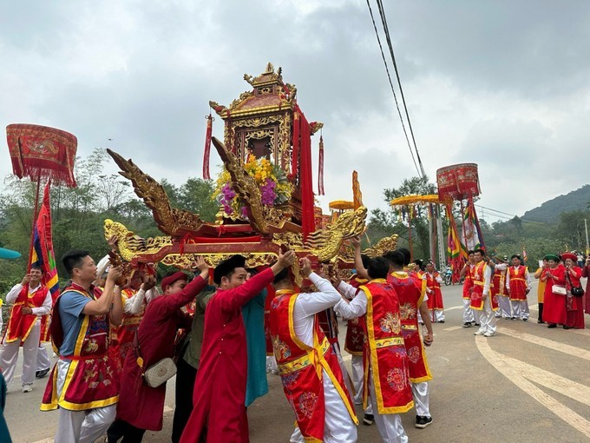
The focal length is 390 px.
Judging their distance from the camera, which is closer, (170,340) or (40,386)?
(170,340)

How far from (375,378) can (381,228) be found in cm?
3093

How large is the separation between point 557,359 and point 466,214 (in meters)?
13.2

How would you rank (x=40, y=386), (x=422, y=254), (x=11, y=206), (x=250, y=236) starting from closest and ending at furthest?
(x=250, y=236)
(x=40, y=386)
(x=11, y=206)
(x=422, y=254)

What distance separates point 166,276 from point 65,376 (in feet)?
3.96

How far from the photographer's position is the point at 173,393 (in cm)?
523

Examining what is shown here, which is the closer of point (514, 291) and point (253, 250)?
point (253, 250)

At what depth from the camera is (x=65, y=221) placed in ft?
65.2

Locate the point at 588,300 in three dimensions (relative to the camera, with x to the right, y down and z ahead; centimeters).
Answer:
(703, 188, 930)

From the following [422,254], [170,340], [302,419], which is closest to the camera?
[302,419]

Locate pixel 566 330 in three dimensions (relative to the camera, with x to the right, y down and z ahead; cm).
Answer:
(599, 241, 859)

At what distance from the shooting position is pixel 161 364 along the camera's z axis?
3.24m

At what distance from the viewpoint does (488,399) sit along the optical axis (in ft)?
14.5

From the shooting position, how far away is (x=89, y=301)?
2.87 m

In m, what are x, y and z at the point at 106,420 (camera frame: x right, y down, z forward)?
(-1.45, 1.52, 2.98)

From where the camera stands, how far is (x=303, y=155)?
3.76 metres

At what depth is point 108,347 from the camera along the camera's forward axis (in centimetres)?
311

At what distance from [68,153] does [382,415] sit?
6.94 m

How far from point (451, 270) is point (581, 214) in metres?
50.4

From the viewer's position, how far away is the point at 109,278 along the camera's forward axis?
112 inches

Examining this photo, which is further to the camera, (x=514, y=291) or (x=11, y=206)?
(x=11, y=206)

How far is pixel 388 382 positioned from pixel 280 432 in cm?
128

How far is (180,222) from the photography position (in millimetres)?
3986
